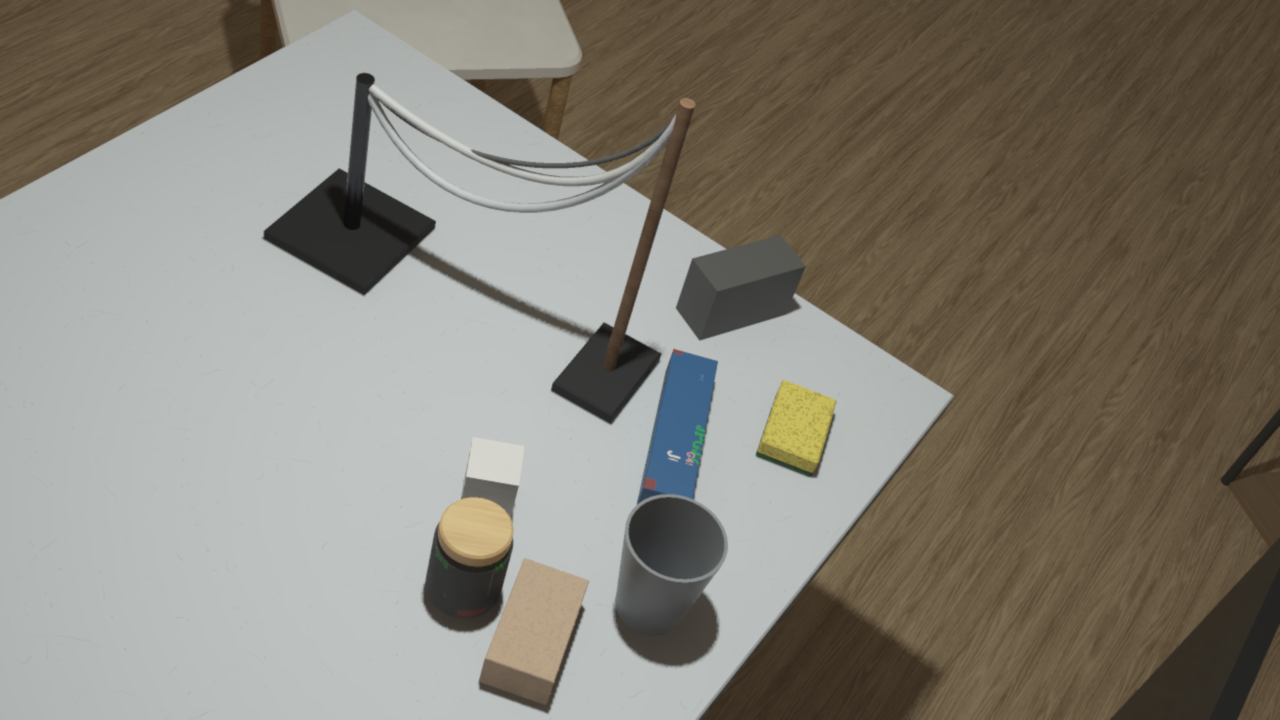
Give me the range from the camera to the block @ [739, 287].
[A] 0.86 m
[B] 1.50 m
Answer:
[B] 1.50 m
If I'm looking through this camera, how far away is the sponge @ [796, 428]?
[A] 1.44 m
[B] 0.72 m
Answer:
[A] 1.44 m
Guess how far the box @ [679, 427] is from the lens.
[A] 1.40 m
[B] 0.74 m
[C] 2.63 m
Answer:
[A] 1.40 m
Please report how much more distance separates the camera from point [1195, 477] than from point [359, 165].
[A] 2.29 m
[B] 0.52 m
[C] 1.09 m
Answer:
[C] 1.09 m
Point [1075, 366] and the cup @ [672, 552]: which of them is farther from the lens?
[A] point [1075, 366]
[B] the cup @ [672, 552]
Answer:
[A] point [1075, 366]
Is it more than 2 m from the camera to point [379, 141]?
[A] No
[B] Yes
Answer:
[A] No
What's the depth to point [181, 467]?
[A] 0.61 m
[B] 1.29 m
Answer:
[B] 1.29 m
